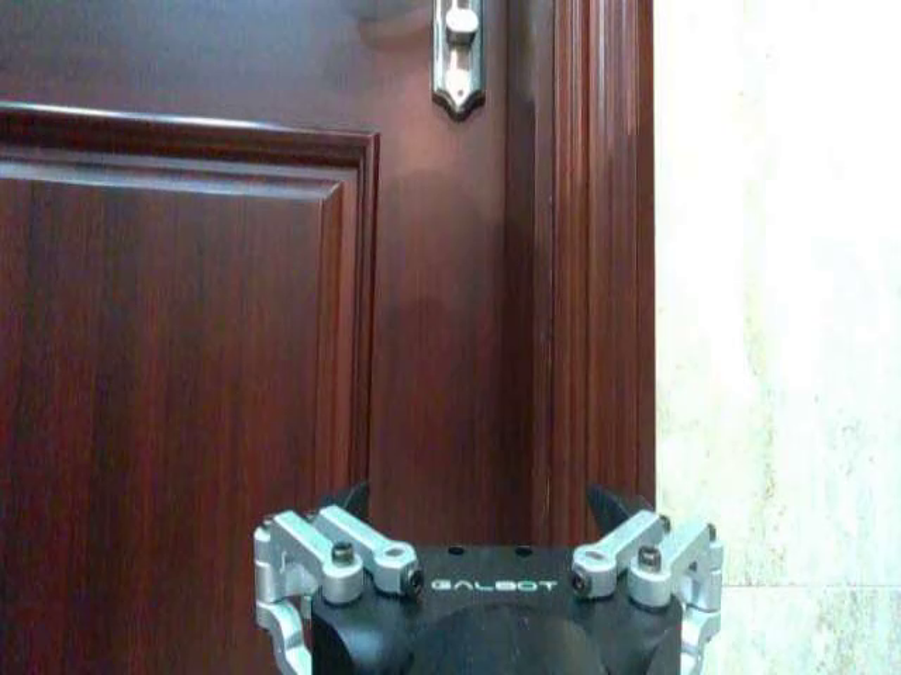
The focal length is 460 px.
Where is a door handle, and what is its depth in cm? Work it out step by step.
Position in the image: (458, 34)
Opposite edges: (434, 60), (483, 60)
Span in pixels = 483 - 434 = 49 px
Actual span ≈ 4.3 cm
Depth = focal length * actual span / span in pixels = 460 * 4.3 / 49 = 40.4 cm
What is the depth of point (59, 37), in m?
0.369
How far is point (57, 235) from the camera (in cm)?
36.4
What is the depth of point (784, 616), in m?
0.312
